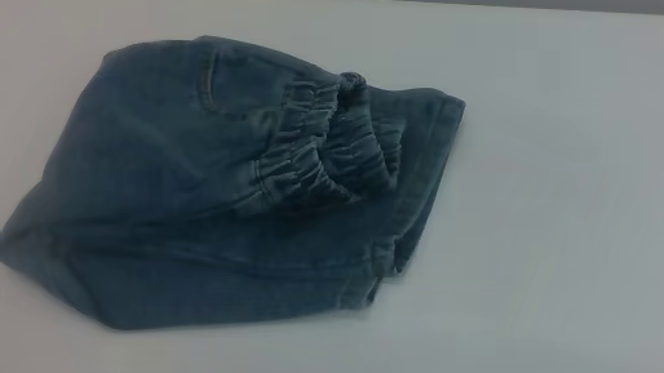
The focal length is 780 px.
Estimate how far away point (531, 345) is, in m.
0.513
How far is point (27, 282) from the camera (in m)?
0.544
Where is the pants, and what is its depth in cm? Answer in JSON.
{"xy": [194, 222], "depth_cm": 55.4}
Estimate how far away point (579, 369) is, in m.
0.502
